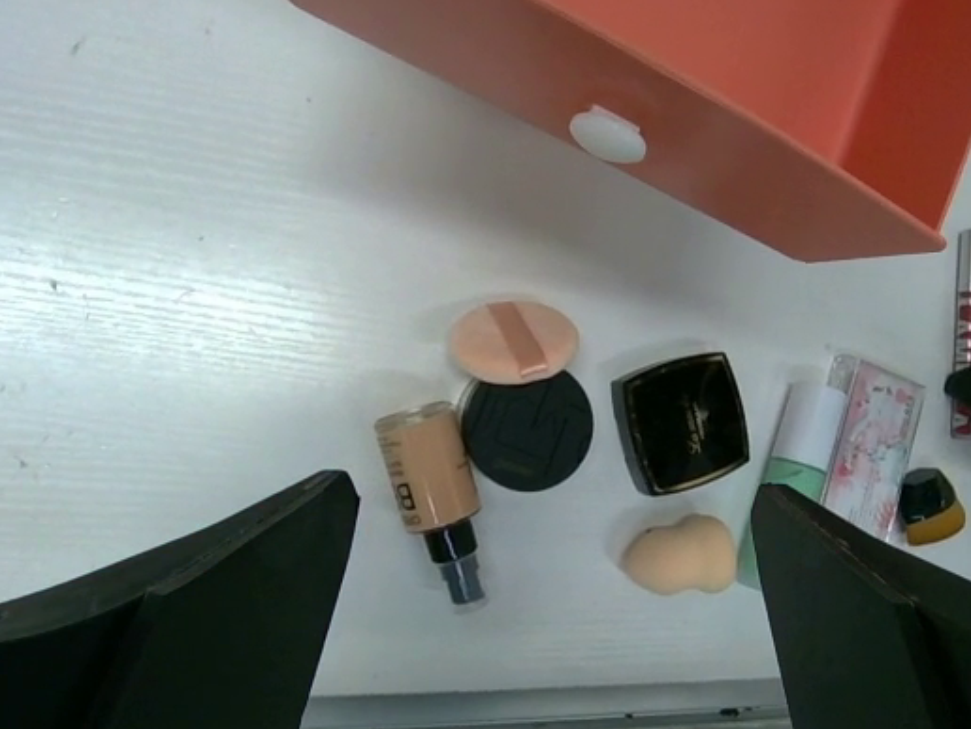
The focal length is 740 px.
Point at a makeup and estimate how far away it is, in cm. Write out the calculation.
Location: (431, 477)
Edge pixels: (412, 410), (466, 604)
Apparent span = √((466 − 412)² + (604 − 410)²) = 201 px
True span ≈ 9.2 cm
Distance = focal length × true span ÷ apparent span = 740 × 9.2 ÷ 201 = 33.9 cm
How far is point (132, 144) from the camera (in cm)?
30.5
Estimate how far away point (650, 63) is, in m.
0.164
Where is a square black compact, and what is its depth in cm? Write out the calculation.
Location: (682, 422)
Edge pixels: (666, 363), (697, 487)
Apparent span = √((697 − 666)² + (487 − 363)²) = 128 px
True span ≈ 6.7 cm
Distance = focal length × true span ÷ apparent span = 740 × 6.7 ÷ 128 = 38.7 cm
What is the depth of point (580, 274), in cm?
37.8
